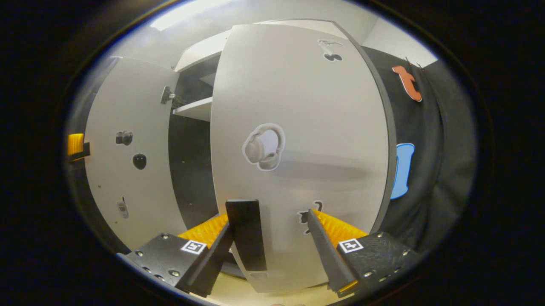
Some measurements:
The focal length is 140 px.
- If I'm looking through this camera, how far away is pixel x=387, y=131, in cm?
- About 15.1 cm.
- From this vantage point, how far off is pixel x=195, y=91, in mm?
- About 366 mm.
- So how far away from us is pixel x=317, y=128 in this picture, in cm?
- About 15.3 cm.
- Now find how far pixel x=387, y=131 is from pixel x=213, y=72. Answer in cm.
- About 48.4 cm.
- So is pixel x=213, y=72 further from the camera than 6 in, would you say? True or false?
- True.
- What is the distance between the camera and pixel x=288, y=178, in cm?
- About 15.6 cm.
